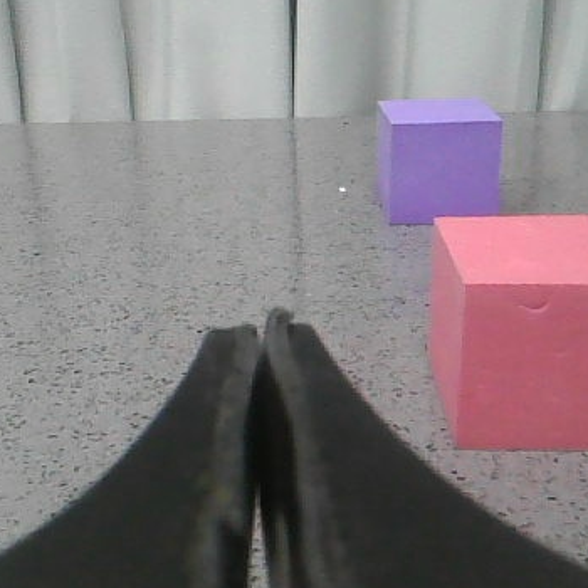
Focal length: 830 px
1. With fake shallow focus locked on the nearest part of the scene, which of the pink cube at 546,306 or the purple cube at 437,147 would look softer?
the purple cube
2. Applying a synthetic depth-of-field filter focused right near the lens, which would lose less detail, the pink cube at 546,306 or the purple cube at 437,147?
the pink cube
